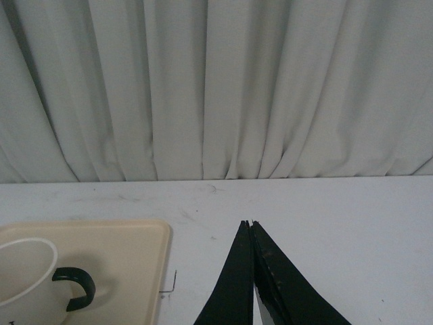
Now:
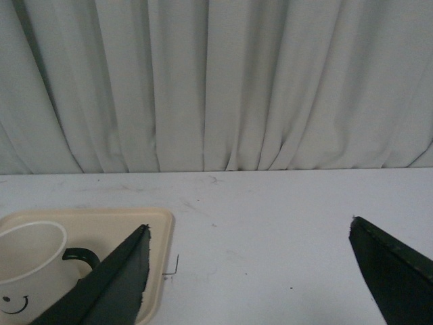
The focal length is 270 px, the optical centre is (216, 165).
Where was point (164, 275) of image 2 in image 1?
[161, 293]
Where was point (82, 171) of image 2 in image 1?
[78, 180]
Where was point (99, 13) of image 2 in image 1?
[93, 18]
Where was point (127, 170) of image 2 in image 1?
[124, 179]
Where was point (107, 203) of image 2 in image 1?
[102, 214]
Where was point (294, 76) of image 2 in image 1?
[296, 83]
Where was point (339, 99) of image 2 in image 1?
[342, 106]
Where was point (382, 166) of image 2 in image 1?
[386, 174]
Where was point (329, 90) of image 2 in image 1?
[333, 97]
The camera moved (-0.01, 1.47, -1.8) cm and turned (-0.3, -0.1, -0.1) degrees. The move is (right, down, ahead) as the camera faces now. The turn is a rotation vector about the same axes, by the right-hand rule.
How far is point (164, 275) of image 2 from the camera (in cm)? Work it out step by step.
In image 1: (161, 293)
Lens distortion: small
Without the rotation = (161, 293) rotated by (0.3, 0.1, 0.1) degrees = (161, 291)
Shift in y = 291 - 275 = 16 px
Pixels from centre = 291 - 165 = 126 px
Depth = (focal length * move down - pixels from centre * move ahead) / shift = (270 * 1.47 - 126 * (-1.8)) / 16 = (396.9 - (-226.8)) / 16 = 623.7 / 16 = 39.0 cm
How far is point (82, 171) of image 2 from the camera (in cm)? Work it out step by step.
In image 1: (78, 180)
Lens distortion: small
Without the rotation = (78, 180) rotated by (0.3, 0.1, 0.1) degrees = (79, 178)
Shift in y = 178 - 171 = 7 px, too small to triangulate
Depth by eye ≈ 61.9 cm
